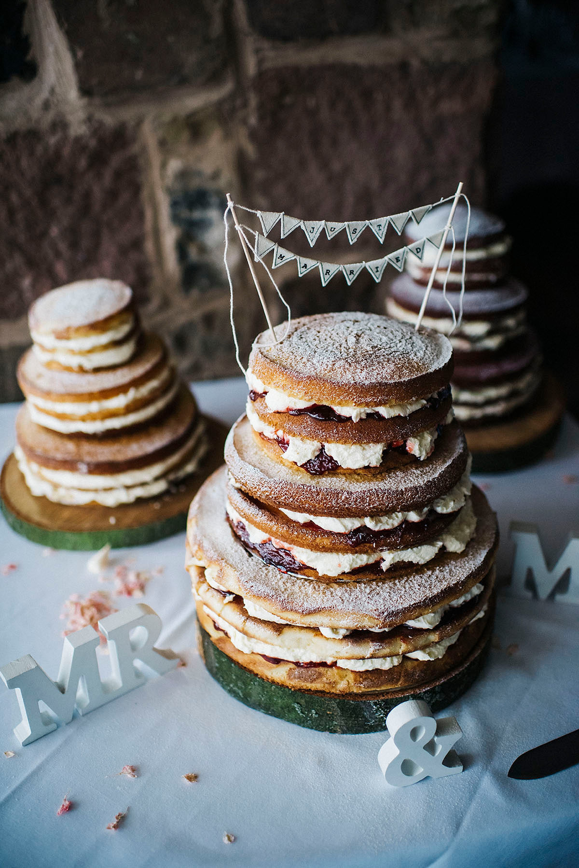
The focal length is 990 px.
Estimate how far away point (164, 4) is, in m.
1.439
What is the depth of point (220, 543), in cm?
98.9
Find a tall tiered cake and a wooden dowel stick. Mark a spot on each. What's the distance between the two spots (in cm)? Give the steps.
Tall tiered cake: pixel (343, 528), depth ≈ 90.5 cm
Wooden dowel stick: pixel (250, 266), depth ≈ 91.4 cm
Offset in the image plane ≈ 25.6 cm
Depth offset = 91.4 - 90.5 = 0.9 cm
Distance = √(offset in the image plane² + depth offset²) = √(25.6² + 0.9²) = 25.6 cm
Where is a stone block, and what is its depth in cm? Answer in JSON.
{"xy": [368, 137], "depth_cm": 159.3}
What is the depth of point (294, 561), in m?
0.938
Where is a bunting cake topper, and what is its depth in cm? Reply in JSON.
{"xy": [343, 268], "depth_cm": 95.2}
